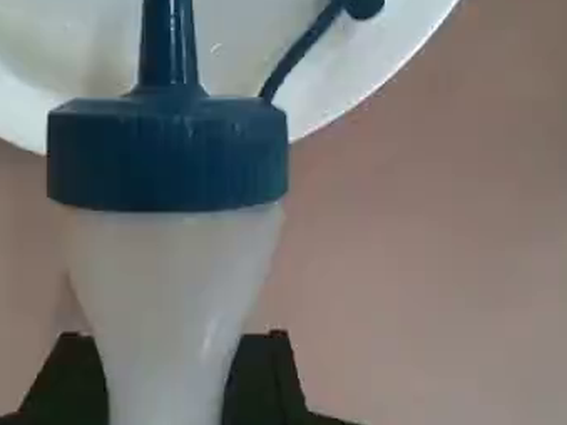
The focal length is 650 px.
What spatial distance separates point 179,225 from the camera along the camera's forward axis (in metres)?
0.110

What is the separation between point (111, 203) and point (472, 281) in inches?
11.37

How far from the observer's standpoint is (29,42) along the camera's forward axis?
17.4 centimetres

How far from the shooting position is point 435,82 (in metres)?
0.256

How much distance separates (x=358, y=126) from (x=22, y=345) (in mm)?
163

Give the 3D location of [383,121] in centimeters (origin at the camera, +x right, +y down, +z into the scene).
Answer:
(3.9, -3.6, 25.8)

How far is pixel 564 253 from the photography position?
381 millimetres

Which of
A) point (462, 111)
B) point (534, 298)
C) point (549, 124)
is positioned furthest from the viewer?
point (534, 298)

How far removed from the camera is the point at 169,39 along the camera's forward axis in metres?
0.122

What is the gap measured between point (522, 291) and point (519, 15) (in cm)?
19.1

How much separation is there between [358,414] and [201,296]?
323 millimetres

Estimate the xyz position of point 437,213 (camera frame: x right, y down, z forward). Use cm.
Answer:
(7.1, 0.0, 31.1)

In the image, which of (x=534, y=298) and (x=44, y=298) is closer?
(x=44, y=298)

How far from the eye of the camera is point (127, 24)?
185 millimetres

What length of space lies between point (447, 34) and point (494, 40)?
0.076 ft

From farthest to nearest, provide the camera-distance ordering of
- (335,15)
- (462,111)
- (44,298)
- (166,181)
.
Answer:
(462,111) > (44,298) > (335,15) > (166,181)

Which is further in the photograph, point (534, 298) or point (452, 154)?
point (534, 298)

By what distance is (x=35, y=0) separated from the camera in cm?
16.9

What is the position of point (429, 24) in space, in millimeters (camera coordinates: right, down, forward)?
(45, -59, 203)

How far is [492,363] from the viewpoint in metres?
0.439

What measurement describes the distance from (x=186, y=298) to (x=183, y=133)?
0.029 meters

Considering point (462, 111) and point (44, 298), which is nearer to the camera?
point (44, 298)

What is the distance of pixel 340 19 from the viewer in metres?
0.204
